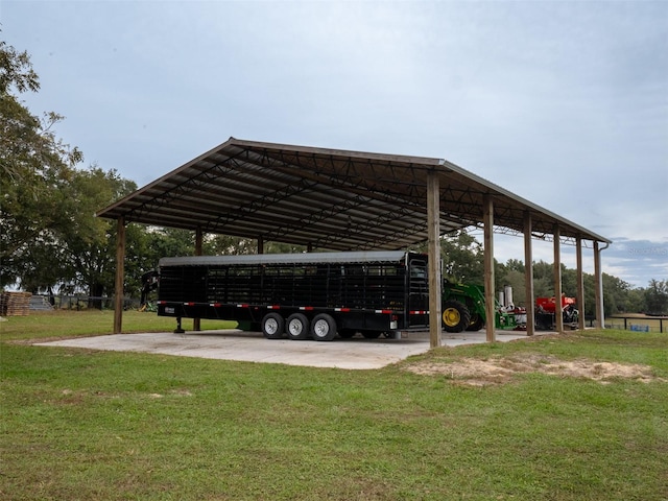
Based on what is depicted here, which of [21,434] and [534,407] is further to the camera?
[534,407]

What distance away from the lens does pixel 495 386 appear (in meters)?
8.93

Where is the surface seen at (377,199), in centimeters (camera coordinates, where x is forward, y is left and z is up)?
(2372, -181, 211)

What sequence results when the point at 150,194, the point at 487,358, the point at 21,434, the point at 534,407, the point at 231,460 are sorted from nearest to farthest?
the point at 231,460 → the point at 21,434 → the point at 534,407 → the point at 487,358 → the point at 150,194

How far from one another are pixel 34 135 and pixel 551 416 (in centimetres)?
1359

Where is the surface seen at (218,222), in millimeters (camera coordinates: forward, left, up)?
(24375, 4940, 1185)

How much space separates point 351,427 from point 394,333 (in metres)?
13.7

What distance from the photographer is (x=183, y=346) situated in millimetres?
16297

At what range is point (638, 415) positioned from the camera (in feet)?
23.1

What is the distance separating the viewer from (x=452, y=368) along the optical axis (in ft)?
34.9

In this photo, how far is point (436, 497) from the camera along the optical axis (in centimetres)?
434

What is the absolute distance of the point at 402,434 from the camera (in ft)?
20.1

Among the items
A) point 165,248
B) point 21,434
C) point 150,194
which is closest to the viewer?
point 21,434

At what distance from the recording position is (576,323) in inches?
1170

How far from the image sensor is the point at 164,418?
22.4ft

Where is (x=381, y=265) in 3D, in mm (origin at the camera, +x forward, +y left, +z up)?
(17422, -1454, -463)

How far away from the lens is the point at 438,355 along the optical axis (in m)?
12.7

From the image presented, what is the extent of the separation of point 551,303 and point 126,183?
1848 inches

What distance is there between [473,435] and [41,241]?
168ft

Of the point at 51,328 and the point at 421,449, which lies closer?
the point at 421,449

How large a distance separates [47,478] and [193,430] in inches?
70.0

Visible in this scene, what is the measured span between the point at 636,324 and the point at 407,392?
102 ft
